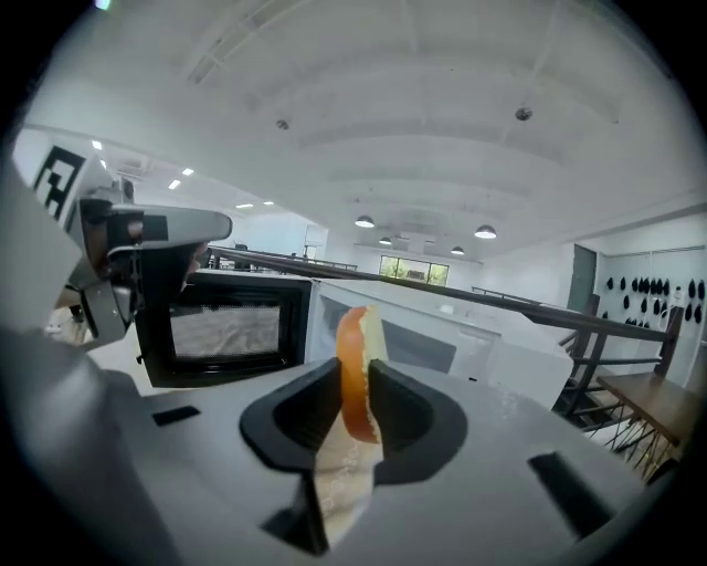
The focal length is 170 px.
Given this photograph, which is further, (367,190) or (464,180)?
(367,190)

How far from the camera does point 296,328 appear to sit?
348 mm

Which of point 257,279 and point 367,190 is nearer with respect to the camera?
point 257,279

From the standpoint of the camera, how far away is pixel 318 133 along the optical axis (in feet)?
8.855

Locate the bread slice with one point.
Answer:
(355,376)

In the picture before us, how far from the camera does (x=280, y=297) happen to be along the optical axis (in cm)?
32.1

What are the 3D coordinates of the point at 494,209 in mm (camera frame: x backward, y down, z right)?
(-3726, -1995, 3982)

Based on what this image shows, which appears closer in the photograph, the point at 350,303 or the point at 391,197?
the point at 350,303

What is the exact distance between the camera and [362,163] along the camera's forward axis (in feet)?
11.520

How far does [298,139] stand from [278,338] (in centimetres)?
415.5

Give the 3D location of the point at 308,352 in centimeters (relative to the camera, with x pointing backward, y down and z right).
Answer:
(-37.0, 17.3, -10.9)

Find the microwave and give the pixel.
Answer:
(442, 343)

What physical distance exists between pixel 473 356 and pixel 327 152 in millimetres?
4373

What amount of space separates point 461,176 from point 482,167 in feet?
1.775

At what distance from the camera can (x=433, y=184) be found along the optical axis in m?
3.662

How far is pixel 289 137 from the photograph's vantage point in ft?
9.103

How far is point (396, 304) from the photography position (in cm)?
23.3

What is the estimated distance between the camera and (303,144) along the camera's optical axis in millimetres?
3010

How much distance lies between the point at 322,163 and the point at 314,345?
4.533 meters
